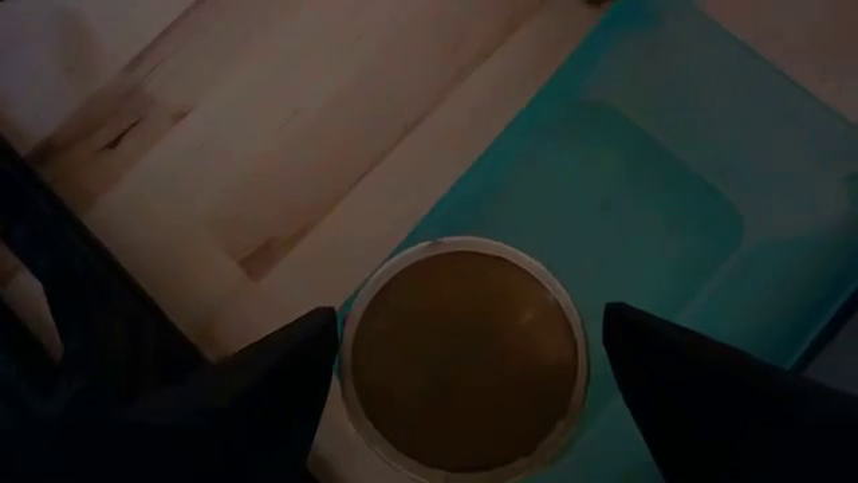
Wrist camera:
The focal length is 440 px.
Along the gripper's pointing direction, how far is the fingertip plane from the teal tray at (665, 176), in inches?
Around 5 in forward.
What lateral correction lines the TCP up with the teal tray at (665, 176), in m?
That's 0.11 m to the right.
